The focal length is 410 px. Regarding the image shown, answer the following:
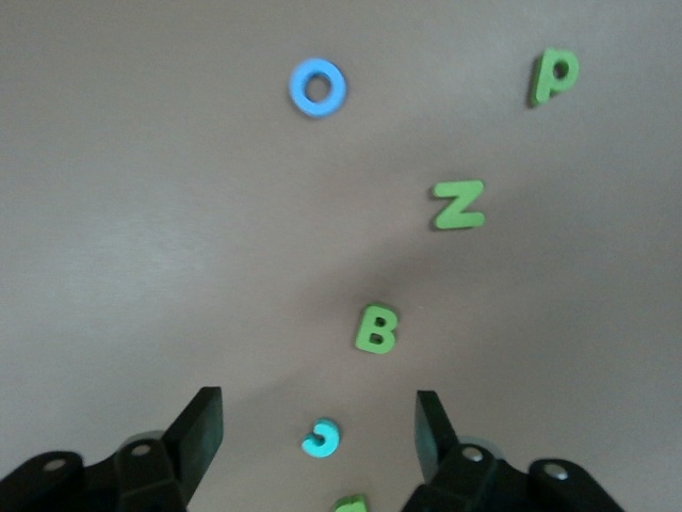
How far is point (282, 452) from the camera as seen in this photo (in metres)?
0.30

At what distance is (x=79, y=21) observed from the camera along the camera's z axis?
24.6 centimetres

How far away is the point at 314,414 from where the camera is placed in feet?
0.96

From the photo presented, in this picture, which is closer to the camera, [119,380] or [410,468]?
[119,380]

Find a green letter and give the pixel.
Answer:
(352, 504)

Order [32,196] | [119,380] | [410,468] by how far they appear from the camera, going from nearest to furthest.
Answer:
[32,196] → [119,380] → [410,468]

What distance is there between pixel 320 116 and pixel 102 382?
0.23m

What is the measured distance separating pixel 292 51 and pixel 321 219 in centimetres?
10.5

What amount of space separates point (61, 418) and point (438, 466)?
0.28 m

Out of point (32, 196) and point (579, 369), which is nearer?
point (32, 196)

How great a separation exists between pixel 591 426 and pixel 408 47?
299 mm

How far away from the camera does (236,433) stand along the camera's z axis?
292 millimetres

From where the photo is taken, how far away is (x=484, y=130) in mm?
268

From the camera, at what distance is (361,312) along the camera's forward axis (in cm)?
28.3

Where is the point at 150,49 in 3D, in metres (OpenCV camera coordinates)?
(-0.118, -0.129, 0.250)

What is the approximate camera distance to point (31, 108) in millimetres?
252

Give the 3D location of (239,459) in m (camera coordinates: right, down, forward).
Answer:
(-0.075, 0.142, 0.295)

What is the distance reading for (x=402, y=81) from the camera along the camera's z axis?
26.1 cm
